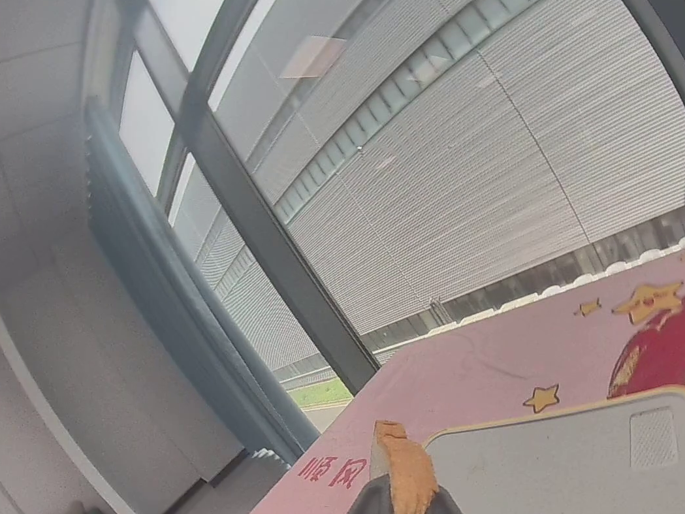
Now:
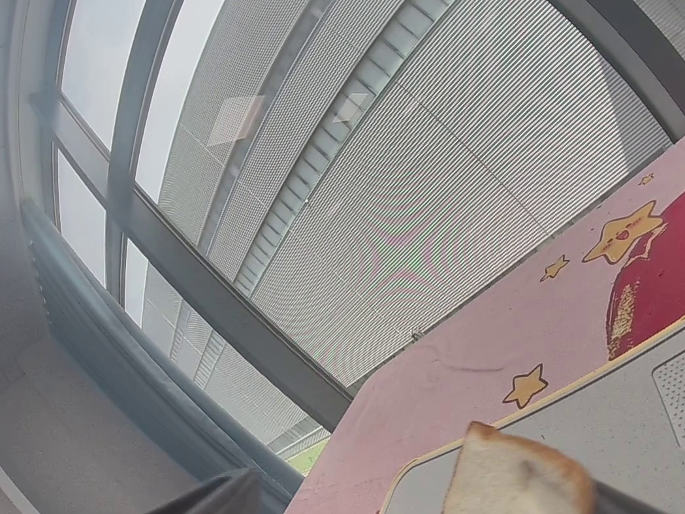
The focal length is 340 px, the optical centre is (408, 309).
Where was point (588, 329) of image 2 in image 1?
[599, 369]
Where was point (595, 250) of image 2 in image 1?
[624, 306]
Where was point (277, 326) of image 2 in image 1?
[307, 259]
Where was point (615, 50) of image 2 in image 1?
out of view
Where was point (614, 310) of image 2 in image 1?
[621, 362]
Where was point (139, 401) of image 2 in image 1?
[157, 303]
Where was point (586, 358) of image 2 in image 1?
[591, 391]
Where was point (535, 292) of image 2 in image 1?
[564, 313]
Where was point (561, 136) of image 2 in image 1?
[622, 157]
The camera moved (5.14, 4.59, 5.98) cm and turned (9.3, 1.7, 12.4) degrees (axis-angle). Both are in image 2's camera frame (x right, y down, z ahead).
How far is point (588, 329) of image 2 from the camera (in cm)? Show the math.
Match in image 1: (599, 369)
Lens distortion: too large to triangulate
Depth ≈ 21.7 cm
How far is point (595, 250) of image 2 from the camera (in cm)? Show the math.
Match in image 1: (624, 306)
Lens distortion: too large to triangulate
Depth ≈ 28.7 cm
